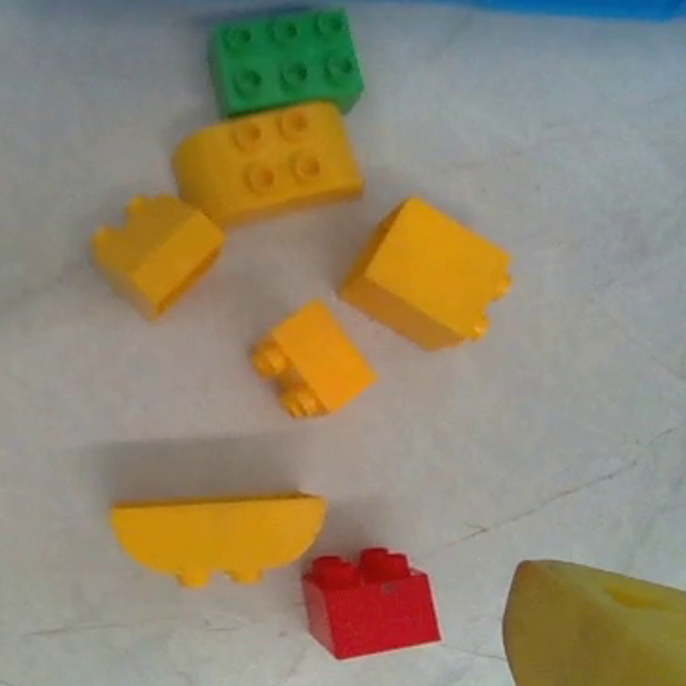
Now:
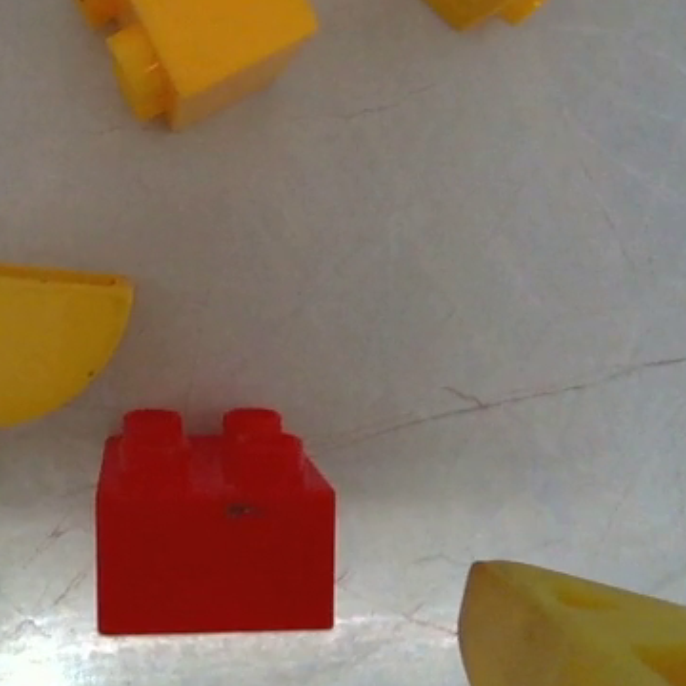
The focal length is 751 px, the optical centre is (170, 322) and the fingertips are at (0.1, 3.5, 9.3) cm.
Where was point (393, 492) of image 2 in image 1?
[451, 582]
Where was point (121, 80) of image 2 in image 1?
[290, 404]
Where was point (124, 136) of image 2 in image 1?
[287, 425]
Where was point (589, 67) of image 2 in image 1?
[492, 358]
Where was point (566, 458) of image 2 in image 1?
[533, 550]
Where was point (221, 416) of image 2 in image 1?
[358, 554]
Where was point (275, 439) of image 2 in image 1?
[393, 555]
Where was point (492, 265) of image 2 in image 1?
[471, 458]
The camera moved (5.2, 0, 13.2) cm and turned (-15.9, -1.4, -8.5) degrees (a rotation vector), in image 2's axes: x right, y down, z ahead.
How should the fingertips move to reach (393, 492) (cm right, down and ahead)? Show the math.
Match in image 1: (451, 582)
Lens distortion: small
Without the rotation = (451, 582) rotated by (15.9, 1.4, 8.5) degrees = (430, 403)
Shift in y = 403 - 492 = -89 px
Pixels from centre = 403 - 322 = 81 px
Depth = (focal length × move down - pixels from centre × move ahead) / shift = (751 × 0 - 81 × 13.2) / (-89) = (0 - 1069.2) / (-89) = -1069.2 / (-89) = 12.0 cm
Right of the camera = (x - centre x) × depth / focal length = (393 - 170) × 12.0 / 751 = 3.6 cm
Down from the camera = (y - centre y) × depth / focal length = (492 - 322) × 12.0 / 751 = 2.7 cm
From the fingertips = (right, down, depth) - fingertips = (3.6, 2.7, 12.0) - (0.1, 3.5, 9.3) = (3.5, -0.8, 2.7) cm
Would closing now pinch that exact spot? no
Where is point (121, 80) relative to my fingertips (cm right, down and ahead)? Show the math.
Match in image 1: (290, 404)
Lens distortion: small
Without the rotation = (290, 404) rotated by (15.9, 1.4, 8.5) degrees = (312, 213)
Shift in x = 312 - 121 = 191 px
Pixels from centre = 312 - 170 = 142 px
Depth = (focal length × move right - pixels from centre × move ahead) / shift = (751 × 5.2 - 142 × 13.2) / 191 = (3905.2 - 1874.4) / 191 = 2030.8 / 191 = 10.6 cm
Right of the camera = (x - centre x) × depth / focal length = (121 - 170) × 10.6 / 751 = -0.7 cm
Down from the camera = (y - centre y) × depth / focal length = (80 - 322) × 10.6 / 751 = -3.4 cm
From the fingertips = (right, down, depth) - fingertips = (-0.7, -3.4, 10.6) - (0.1, 3.5, 9.3) = (-0.8, -6.9, 1.3) cm
Would closing now pinch that exact spot? no
